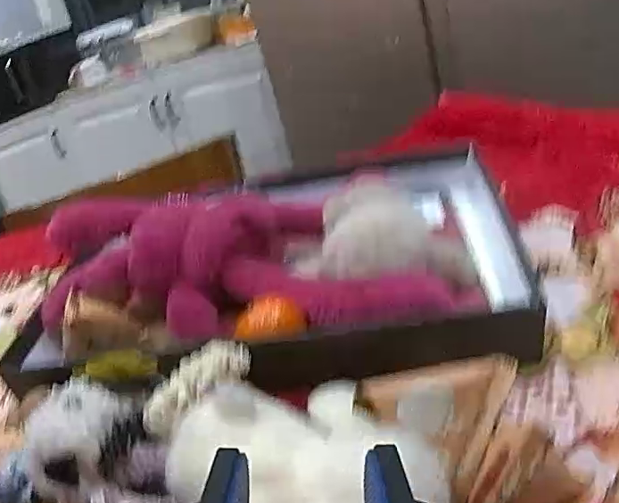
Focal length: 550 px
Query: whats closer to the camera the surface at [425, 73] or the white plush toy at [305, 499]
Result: white plush toy at [305, 499]
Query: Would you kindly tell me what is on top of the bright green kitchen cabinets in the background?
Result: The kitchen cabinets are actually white rather than green, and there is a pale basin-like container among the items on top.
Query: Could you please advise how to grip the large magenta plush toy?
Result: Gently, by its soft body
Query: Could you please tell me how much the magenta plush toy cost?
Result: I can't tell its price from the photo.
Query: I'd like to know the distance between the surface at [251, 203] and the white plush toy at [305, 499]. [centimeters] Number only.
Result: 21.2
